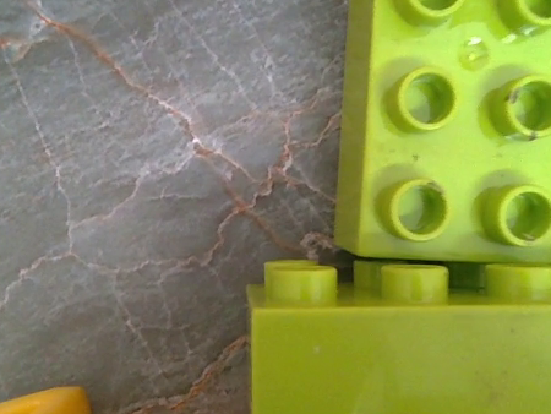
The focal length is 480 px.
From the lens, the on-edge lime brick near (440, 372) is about 6 cm away.
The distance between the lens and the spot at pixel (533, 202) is 8 cm.
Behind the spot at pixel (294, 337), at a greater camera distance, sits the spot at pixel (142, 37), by 3 cm.
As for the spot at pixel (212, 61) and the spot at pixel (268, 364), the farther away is the spot at pixel (212, 61).
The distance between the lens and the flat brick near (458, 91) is 7 cm.
